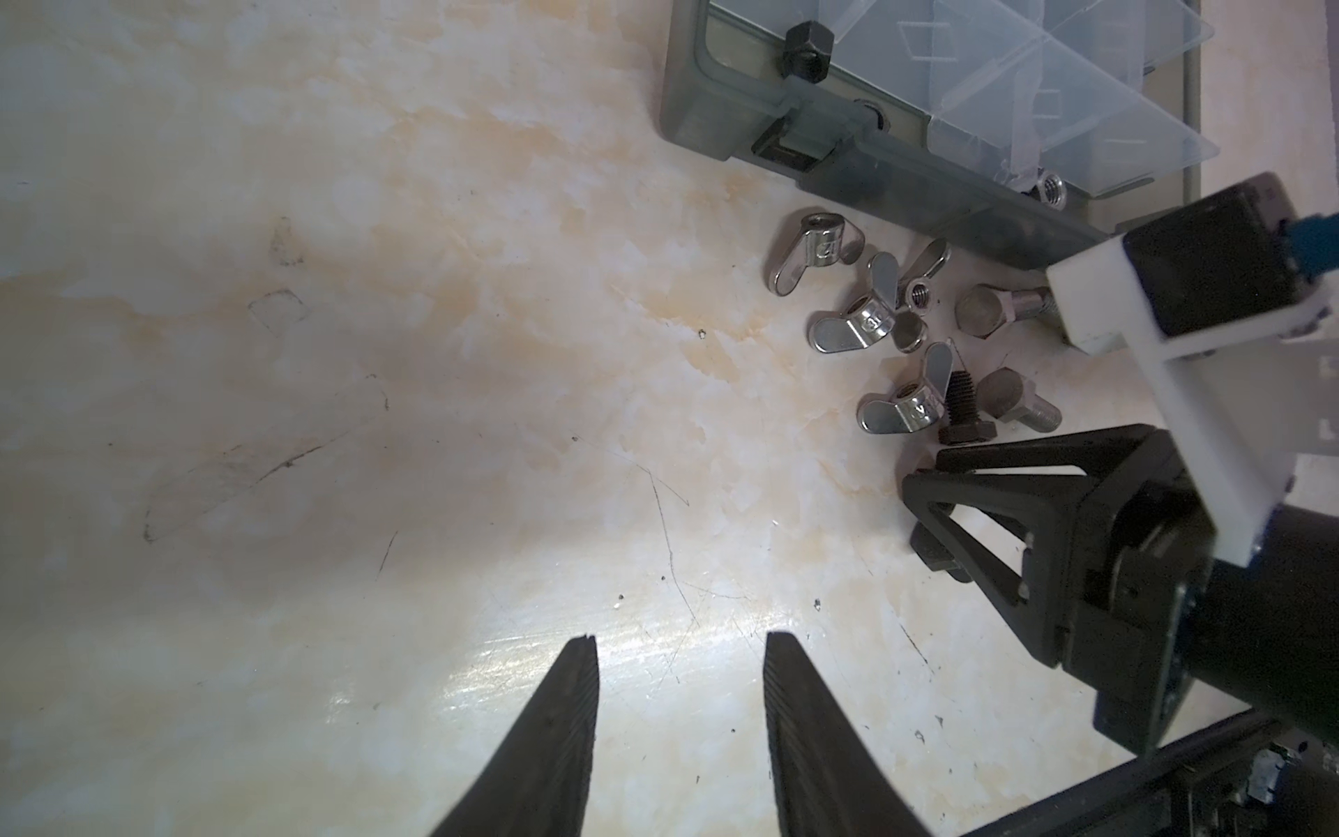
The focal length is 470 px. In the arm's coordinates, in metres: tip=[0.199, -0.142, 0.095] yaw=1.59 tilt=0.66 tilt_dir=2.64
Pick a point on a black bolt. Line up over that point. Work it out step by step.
Black bolt: at (964, 431)
Going straight down, the gripper lands at: (592, 570)
Gap right in the image ≈ 0.177 m
Gap up in the image ≈ 0.050 m
Image right, in the arm's axes = (cos(yaw), sin(yaw)) = (cos(1.59), sin(1.59)) = (-0.019, 1.000)
Image up, in the arm's axes = (-sin(yaw), cos(yaw)) = (-1.000, -0.019)
Move = gap right × image right + gap up × image up = 0.177 × (-0.019, 1.000) + 0.050 × (-1.000, -0.019) = (-0.053, 0.176) m
Target = tip + move = (0.199, -0.142) + (-0.053, 0.176) = (0.146, 0.034) m
Distance to move = √((-0.053)² + 0.176²) = 0.184 m
Lined up to begin with (within 0.02 m)? 0.184 ≥ 0.02, so no
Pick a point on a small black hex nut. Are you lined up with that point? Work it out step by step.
Small black hex nut: at (806, 54)
Going straight down, the gripper lands at: (592, 570)
Gap right in the image ≈ 0.084 m
Gap up in the image ≈ 0.197 m
Image right, in the arm's axes = (cos(yaw), sin(yaw)) = (cos(1.59), sin(1.59)) = (-0.019, 1.000)
Image up, in the arm's axes = (-sin(yaw), cos(yaw)) = (-1.000, -0.019)
Move = gap right × image right + gap up × image up = 0.084 × (-0.019, 1.000) + 0.197 × (-1.000, -0.019) = (-0.199, 0.080) m
Target = tip + move = (0.199, -0.142) + (-0.199, 0.080) = (0.000, -0.062) m
Distance to move = √((-0.199)² + 0.080²) = 0.214 m
Lined up (within 0.02 m)? 0.214 ≥ 0.02, so no
